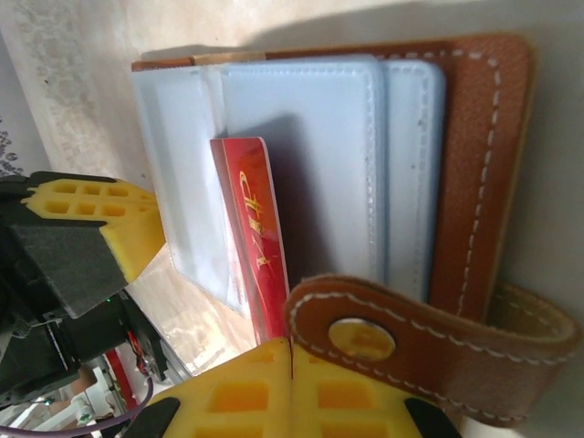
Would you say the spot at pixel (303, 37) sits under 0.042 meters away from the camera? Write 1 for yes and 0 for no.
0
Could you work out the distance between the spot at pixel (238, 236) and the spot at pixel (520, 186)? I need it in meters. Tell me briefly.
I'd say 0.074 meters.
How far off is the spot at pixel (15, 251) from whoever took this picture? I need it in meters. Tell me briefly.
The depth is 0.157 meters.
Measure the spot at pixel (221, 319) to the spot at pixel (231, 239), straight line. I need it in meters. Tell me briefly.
Roughly 0.091 meters in a straight line.
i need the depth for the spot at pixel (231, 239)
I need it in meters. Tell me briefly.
0.123 meters from the camera.
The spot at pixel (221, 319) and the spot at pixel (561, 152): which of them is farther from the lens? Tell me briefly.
Probably the spot at pixel (221, 319).
